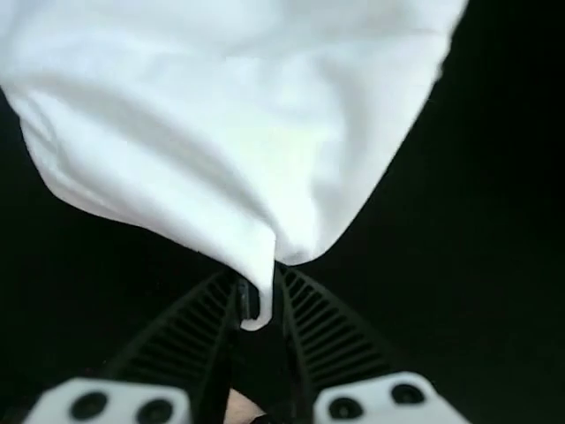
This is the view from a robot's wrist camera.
(1) depth from camera for point (479, 246)
Use inches.
Solution: 8.1
(2) depth from camera for point (256, 95)
Use inches.
Solution: 6.2
(3) depth from camera for point (492, 43)
Use inches.
Solution: 6.9
(4) depth from camera for point (509, 170)
Use inches.
Solution: 7.6
